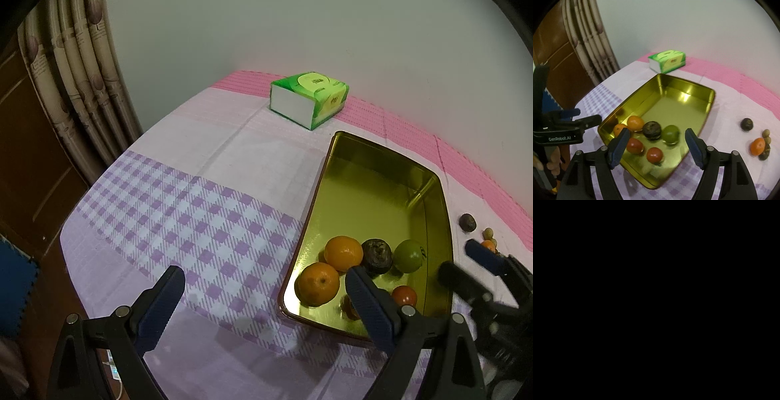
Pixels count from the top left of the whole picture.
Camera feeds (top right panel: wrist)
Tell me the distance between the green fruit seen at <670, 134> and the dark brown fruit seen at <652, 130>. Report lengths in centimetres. Best guess: 4.1 cm.
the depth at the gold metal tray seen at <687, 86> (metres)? I'd estimate 0.242 m.
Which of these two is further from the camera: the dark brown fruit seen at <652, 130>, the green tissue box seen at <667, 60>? The more distant is the green tissue box.
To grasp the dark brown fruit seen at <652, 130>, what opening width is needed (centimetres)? Close to 4.0 cm.
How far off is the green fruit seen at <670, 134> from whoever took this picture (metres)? Its depth is about 0.161 m.
